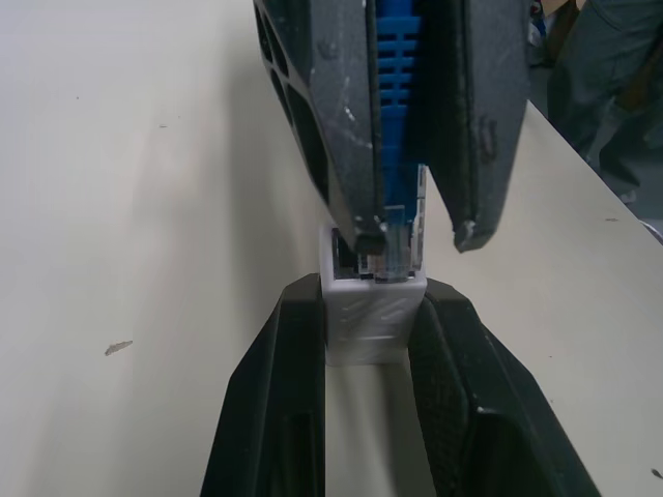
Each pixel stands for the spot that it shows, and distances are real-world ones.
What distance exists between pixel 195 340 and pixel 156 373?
0.039 ft

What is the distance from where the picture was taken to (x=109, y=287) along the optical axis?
0.118 meters

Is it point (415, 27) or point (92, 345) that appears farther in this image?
point (92, 345)

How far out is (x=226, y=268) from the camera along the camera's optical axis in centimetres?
12.3

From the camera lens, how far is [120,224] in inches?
5.33

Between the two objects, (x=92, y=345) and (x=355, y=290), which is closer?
(x=355, y=290)

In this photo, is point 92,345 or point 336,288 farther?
point 92,345

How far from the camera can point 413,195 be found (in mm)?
67

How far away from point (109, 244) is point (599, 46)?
108.8cm

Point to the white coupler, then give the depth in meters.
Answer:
(371,316), 0.084 meters

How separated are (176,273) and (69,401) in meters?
0.042

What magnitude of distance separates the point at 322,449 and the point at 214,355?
5.0 cm

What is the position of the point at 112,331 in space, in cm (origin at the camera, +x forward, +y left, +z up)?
(10.9, 5.9, -2.2)

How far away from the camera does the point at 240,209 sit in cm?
14.1

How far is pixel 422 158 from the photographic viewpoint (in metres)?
0.064

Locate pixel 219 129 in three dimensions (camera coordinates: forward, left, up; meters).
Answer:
(0.173, 0.048, 0.051)

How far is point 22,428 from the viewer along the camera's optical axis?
0.306 ft

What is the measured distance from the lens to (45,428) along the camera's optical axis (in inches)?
3.67
